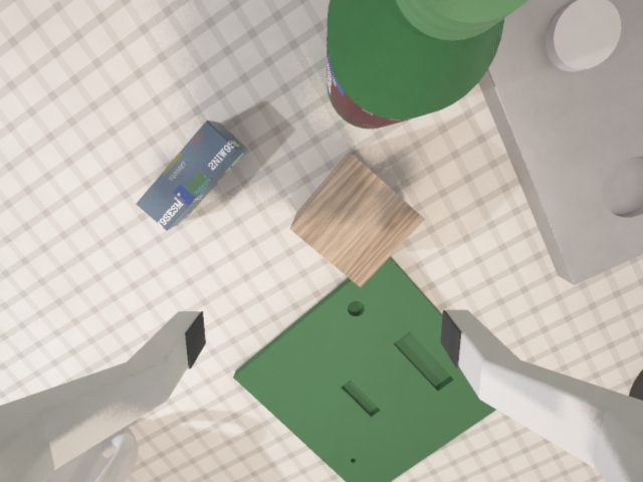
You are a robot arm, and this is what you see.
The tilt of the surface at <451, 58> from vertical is 24°.
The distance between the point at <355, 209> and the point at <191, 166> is 10.3 cm.
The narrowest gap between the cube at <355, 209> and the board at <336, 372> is 0.7 cm.
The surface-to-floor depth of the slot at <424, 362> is 0.6 cm.
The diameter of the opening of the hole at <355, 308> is 1.2 cm.
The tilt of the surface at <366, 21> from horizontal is 66°.
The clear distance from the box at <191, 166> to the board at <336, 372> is 11.0 cm.
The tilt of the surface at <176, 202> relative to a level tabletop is 0°.
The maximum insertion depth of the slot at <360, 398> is 0.5 cm.
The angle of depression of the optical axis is 75°.
